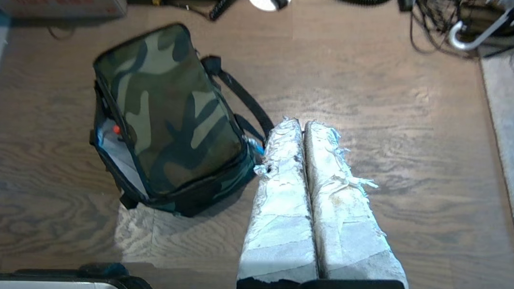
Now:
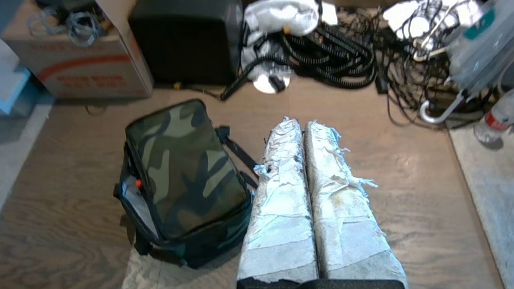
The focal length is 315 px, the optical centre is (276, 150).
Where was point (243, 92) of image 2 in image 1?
[237, 9]
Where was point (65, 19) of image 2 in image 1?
out of view
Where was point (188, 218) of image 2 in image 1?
[176, 172]
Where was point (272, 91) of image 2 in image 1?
[271, 8]
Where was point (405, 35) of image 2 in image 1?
out of view
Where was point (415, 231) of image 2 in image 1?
[429, 177]
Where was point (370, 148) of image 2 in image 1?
[386, 81]
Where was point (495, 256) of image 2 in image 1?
[513, 204]
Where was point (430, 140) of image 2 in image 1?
[456, 71]
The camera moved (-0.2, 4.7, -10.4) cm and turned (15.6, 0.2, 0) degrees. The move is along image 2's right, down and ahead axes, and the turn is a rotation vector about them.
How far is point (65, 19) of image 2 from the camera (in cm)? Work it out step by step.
Match in image 1: out of view, so can't triangulate
Depth ≈ 80.2 cm
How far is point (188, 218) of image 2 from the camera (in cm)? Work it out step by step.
Match in image 1: (176, 172)
Lens distortion: small
Without the rotation = (176, 172) rotated by (-15.6, -0.2, 0) degrees = (169, 262)
Parallax in y = 262 − 218 = 44 px
Pixels from centre = 262 − 150 = 112 px
Depth = (focal length × move down − pixels from centre × move ahead) / parallax = (315 × 4.7 − 112 × (-10.4)) / 44 = (1480.5 − (-1164.8)) / 44 = 2645.3 / 44 = 60.1 cm
